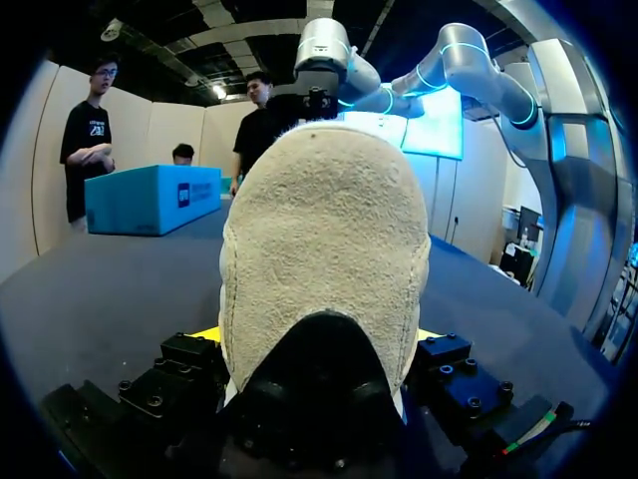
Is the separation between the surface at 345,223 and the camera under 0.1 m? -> yep
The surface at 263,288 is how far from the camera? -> 0.063 m
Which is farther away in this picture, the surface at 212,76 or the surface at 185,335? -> the surface at 212,76
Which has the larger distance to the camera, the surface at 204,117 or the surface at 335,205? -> the surface at 204,117
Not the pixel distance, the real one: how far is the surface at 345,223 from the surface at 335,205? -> 0.006 m
